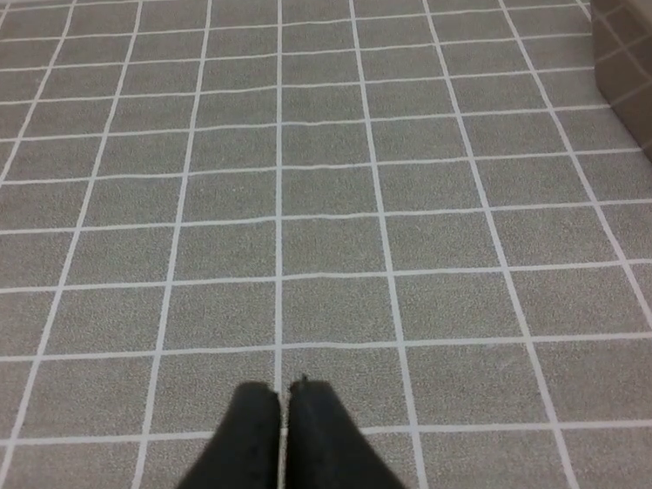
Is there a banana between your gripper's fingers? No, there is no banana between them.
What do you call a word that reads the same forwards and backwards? It is called a palindrome.
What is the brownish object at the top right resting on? It is resting on the grey surface with a grid of white lines.
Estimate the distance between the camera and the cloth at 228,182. approximately 0.385 m
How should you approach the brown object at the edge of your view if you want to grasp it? Move right to see it fully first.
